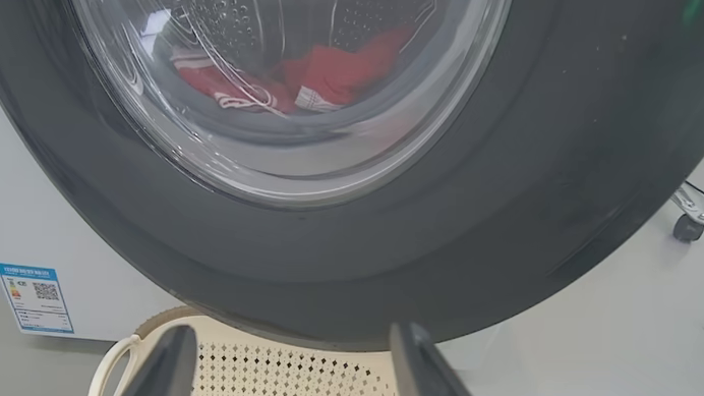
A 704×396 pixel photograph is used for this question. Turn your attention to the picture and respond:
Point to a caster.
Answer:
[687,225]

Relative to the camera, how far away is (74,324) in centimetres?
46.2

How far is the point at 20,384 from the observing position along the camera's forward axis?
0.47 m

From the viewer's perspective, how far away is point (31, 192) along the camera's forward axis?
382mm

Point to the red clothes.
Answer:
(336,75)

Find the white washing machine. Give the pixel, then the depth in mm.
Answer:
(10, 190), 378 mm

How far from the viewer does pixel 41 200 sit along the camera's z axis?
0.39 m
